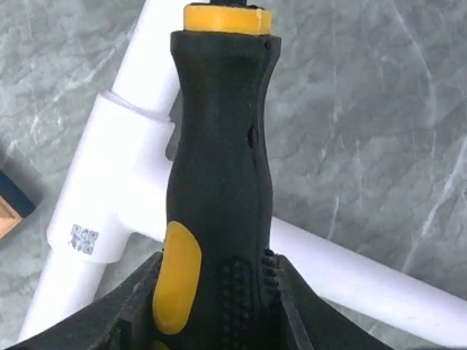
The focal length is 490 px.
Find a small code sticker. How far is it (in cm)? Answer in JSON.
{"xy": [81, 235], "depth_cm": 19.7}
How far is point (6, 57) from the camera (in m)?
0.209
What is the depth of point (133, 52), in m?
0.192
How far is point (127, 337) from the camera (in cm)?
9.0
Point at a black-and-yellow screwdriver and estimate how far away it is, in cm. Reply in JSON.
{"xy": [214, 348], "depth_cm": 10.4}
